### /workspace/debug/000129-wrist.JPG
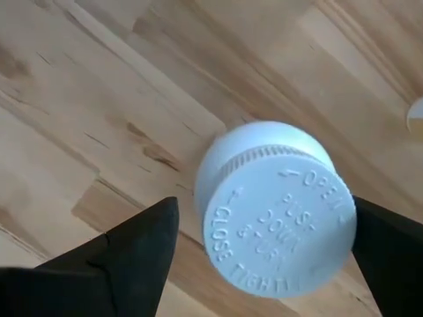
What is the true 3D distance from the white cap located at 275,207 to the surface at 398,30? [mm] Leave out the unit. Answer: 187
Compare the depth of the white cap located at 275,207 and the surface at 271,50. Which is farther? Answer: surface at 271,50
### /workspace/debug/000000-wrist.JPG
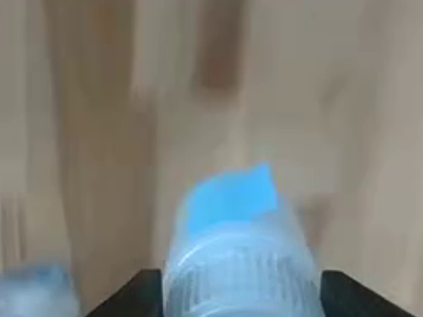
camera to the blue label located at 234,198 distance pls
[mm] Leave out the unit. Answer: 133
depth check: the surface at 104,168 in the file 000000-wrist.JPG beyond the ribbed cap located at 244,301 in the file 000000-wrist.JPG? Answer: yes
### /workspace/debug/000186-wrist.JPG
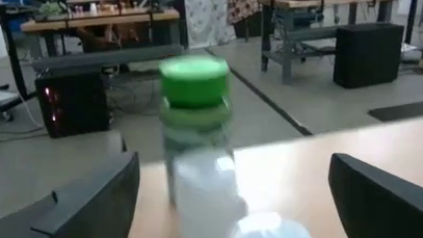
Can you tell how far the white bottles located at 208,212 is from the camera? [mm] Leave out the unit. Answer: 164
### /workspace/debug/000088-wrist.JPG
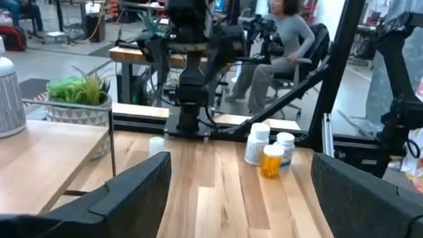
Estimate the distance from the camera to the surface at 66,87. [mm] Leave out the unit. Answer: 555
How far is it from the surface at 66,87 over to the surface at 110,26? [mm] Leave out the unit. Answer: 5215
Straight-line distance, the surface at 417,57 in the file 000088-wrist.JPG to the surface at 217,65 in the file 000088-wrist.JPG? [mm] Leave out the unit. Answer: 2907
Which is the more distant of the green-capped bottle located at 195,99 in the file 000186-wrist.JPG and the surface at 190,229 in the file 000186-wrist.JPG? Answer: green-capped bottle located at 195,99 in the file 000186-wrist.JPG
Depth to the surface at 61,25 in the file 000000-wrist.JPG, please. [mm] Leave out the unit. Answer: 227
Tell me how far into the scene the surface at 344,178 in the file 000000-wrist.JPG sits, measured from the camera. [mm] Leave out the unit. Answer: 241
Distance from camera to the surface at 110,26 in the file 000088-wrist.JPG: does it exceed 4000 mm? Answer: yes
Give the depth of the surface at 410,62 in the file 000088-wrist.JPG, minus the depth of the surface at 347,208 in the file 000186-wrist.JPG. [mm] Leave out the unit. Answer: 2445
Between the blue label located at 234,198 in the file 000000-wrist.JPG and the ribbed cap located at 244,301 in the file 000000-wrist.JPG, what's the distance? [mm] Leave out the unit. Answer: 44
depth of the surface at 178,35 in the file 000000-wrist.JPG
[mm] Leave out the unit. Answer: 228
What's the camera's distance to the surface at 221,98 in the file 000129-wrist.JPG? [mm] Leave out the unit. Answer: 209
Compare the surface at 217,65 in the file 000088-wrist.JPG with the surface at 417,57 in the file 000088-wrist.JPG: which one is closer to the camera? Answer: surface at 217,65 in the file 000088-wrist.JPG
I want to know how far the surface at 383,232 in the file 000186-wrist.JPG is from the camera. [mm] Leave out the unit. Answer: 80
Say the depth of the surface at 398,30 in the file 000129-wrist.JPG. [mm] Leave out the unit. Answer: 191
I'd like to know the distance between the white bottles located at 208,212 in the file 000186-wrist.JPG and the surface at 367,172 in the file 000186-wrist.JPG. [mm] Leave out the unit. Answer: 92
